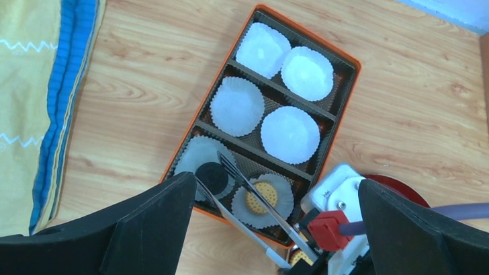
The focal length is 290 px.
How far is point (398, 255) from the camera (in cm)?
10.1
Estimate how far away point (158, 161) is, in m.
0.417
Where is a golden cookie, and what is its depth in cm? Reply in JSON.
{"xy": [265, 193], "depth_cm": 43.9}
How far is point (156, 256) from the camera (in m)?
0.106
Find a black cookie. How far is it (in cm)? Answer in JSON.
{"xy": [211, 177], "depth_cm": 42.1}
